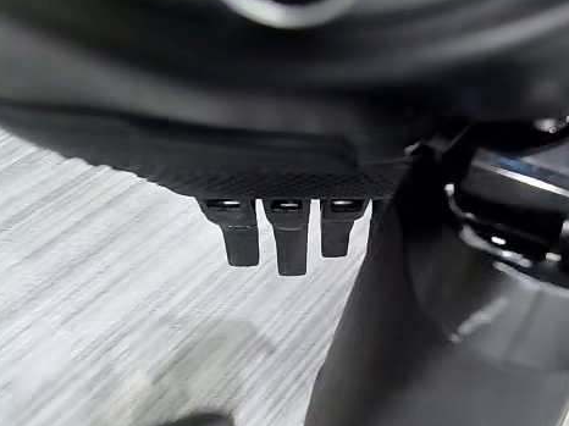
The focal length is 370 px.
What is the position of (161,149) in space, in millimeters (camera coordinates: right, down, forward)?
(-22, -11, 72)

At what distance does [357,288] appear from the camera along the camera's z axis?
75mm

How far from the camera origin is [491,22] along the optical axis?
0.145 ft

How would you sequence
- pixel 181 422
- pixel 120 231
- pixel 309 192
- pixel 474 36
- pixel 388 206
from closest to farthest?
pixel 474 36
pixel 388 206
pixel 309 192
pixel 181 422
pixel 120 231

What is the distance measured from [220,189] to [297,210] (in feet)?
0.164

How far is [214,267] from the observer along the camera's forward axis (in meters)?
0.611

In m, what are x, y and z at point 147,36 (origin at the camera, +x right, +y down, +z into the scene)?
(-0.017, -0.023, 0.053)

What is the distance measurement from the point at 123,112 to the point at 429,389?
0.218 ft

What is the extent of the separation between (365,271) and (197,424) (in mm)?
559

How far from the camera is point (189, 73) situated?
57 mm

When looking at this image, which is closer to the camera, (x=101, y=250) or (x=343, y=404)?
(x=343, y=404)

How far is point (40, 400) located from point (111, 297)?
14.7 cm

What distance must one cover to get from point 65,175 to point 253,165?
0.612 m

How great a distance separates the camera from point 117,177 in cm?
61.9

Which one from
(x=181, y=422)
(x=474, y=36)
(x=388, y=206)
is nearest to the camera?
(x=474, y=36)

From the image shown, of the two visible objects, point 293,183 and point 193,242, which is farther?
point 193,242

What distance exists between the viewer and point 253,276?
62.0 centimetres

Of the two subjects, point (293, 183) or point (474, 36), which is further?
point (293, 183)

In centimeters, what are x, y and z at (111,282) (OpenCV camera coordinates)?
(-24.3, 10.2, 57.0)

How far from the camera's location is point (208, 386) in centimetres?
55.6

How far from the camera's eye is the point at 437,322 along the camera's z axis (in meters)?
0.053

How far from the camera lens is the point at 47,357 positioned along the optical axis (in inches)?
20.66

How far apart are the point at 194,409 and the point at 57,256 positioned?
28.7 centimetres
